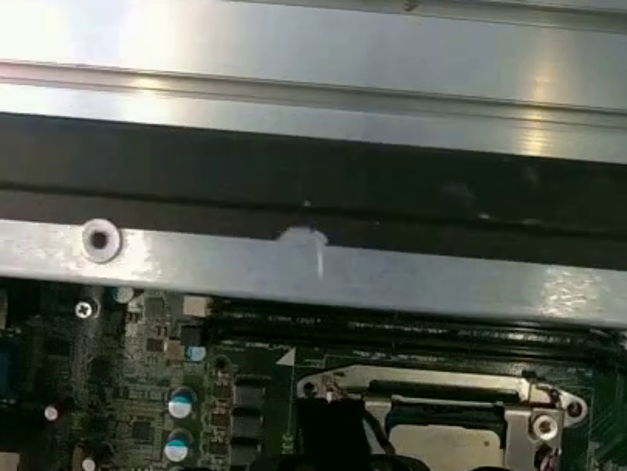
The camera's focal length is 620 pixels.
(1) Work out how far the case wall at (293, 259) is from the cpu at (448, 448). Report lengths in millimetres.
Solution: Straight line: 170 millimetres.
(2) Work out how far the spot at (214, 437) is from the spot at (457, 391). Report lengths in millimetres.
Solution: Straight line: 87 millimetres.
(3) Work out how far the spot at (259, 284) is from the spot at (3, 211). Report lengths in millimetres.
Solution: Straight line: 30 millimetres.
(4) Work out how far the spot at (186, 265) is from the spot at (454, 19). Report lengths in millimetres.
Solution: Straight line: 210 millimetres.
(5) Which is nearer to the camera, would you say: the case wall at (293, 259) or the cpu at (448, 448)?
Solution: The nearer one is the case wall.
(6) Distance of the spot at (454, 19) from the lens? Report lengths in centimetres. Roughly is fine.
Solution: Depth: 24 centimetres.
